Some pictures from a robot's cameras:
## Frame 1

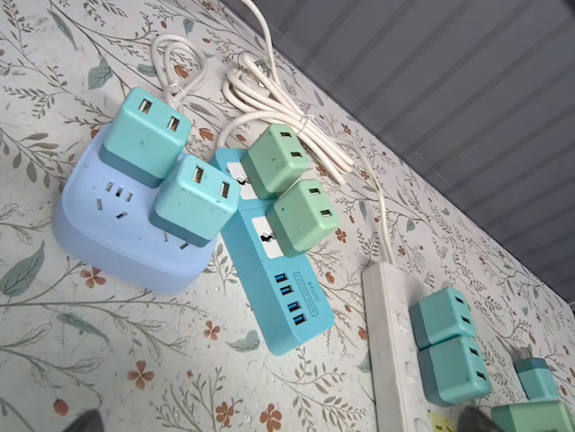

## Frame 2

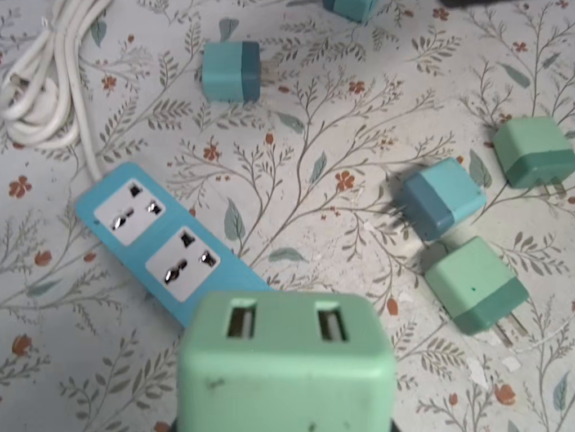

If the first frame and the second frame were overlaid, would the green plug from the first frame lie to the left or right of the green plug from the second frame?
left
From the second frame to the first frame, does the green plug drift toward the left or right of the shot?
left
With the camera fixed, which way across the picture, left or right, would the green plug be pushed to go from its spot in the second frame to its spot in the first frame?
left
